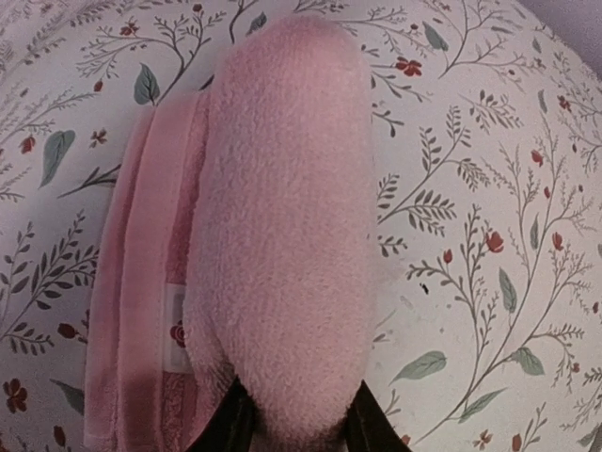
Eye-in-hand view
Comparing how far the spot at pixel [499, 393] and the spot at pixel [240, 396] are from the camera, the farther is the spot at pixel [499, 393].
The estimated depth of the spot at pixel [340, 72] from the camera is 8.4 centimeters.
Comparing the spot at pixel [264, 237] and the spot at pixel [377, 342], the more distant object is the spot at pixel [377, 342].
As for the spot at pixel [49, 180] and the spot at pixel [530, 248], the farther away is the spot at pixel [530, 248].
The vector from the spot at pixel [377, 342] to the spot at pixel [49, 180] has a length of 17.1 centimeters.
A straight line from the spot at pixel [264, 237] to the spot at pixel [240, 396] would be 3.8 centimeters long.
